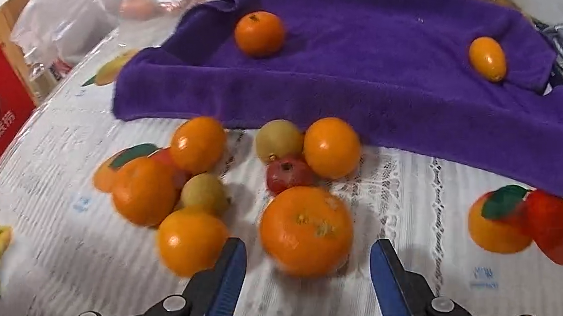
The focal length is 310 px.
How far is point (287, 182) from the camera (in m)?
0.15
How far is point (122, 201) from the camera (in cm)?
14.1
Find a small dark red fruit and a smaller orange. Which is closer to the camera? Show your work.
Small dark red fruit: at (289, 175), depth ≈ 14.9 cm
Smaller orange: at (192, 242), depth ≈ 12.2 cm
Compare the depths: 12.2 < 14.9
Closer to the camera: smaller orange
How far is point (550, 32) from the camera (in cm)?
24.8
